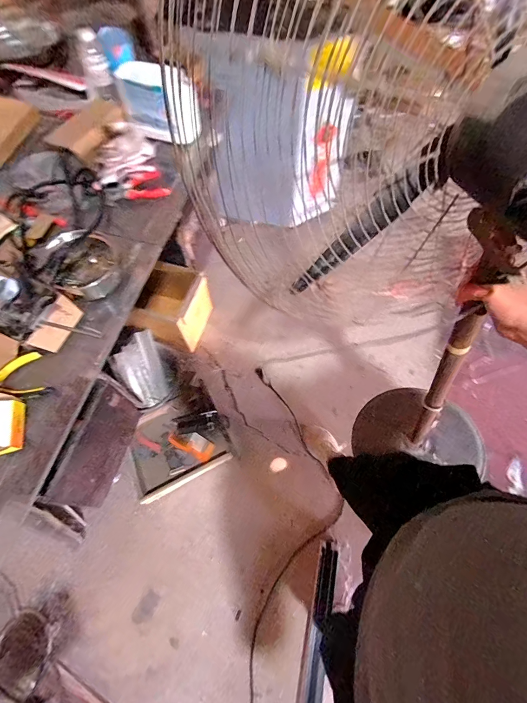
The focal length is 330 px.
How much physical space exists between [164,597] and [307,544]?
58.7 cm

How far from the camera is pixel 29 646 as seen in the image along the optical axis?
1.145 m

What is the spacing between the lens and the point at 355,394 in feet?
5.161

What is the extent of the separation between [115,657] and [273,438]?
950 mm

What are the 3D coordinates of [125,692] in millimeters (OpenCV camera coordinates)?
(-475, 1169, 1131)

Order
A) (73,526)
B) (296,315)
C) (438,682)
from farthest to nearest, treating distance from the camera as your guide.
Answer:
(296,315), (73,526), (438,682)

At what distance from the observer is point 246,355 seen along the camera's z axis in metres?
1.660

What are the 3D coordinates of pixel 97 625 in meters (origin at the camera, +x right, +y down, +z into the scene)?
(-0.606, 1.001, 1.205)

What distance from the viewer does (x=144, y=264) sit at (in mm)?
996

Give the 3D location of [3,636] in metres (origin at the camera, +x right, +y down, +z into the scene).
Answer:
(-0.924, 1.011, 1.168)

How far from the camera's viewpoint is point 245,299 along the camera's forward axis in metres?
1.610

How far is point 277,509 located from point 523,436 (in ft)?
3.840

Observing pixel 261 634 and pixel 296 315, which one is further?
pixel 296 315

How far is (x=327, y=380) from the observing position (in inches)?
62.42

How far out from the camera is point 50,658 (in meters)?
1.140

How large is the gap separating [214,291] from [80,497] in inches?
38.21

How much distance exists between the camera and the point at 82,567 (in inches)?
48.80

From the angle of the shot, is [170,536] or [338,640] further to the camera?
[170,536]

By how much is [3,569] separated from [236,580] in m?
0.902

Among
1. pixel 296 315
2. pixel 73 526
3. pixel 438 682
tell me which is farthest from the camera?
pixel 296 315

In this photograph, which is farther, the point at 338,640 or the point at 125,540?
the point at 125,540

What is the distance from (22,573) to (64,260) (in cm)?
125.7

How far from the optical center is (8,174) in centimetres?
89.0
